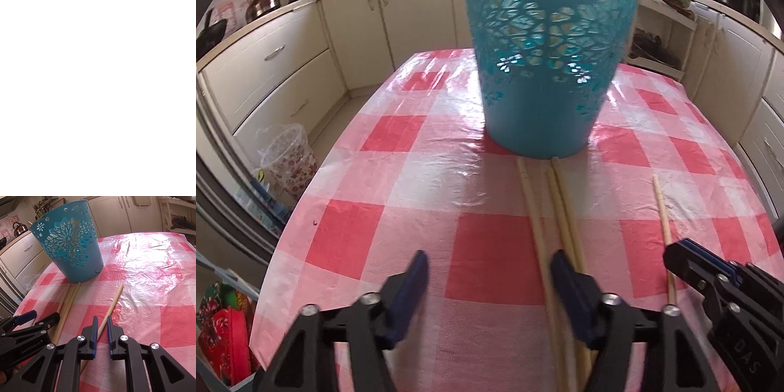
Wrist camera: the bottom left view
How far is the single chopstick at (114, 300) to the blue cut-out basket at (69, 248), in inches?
4.5 in
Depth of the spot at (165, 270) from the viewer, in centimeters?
15.1 cm
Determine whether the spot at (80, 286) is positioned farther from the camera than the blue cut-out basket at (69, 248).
yes
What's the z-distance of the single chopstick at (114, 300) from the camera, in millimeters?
151 mm
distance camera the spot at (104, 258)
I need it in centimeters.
25.4 cm
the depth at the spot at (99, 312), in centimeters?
14.7 cm
